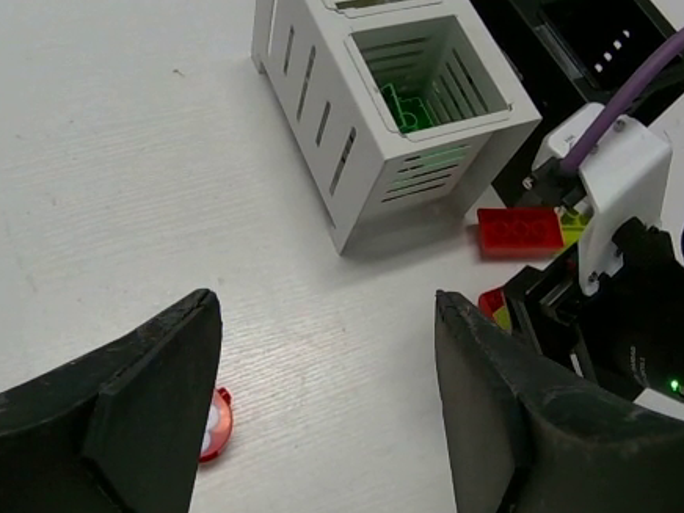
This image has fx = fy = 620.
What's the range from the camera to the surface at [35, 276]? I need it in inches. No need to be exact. Estimated at 16 in.
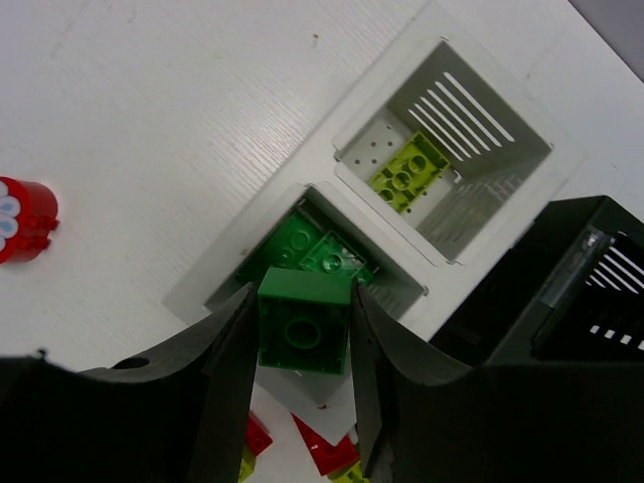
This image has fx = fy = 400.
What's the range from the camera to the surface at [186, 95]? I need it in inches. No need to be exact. Estimated at 12 in.
